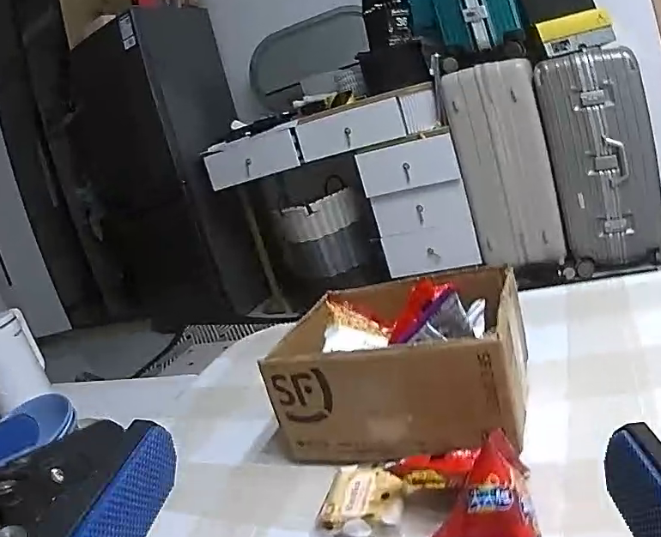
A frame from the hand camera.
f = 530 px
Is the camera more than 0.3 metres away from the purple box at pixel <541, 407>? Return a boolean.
I can't tell, because I don't see any purple box.
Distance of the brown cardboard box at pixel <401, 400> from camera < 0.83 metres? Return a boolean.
True
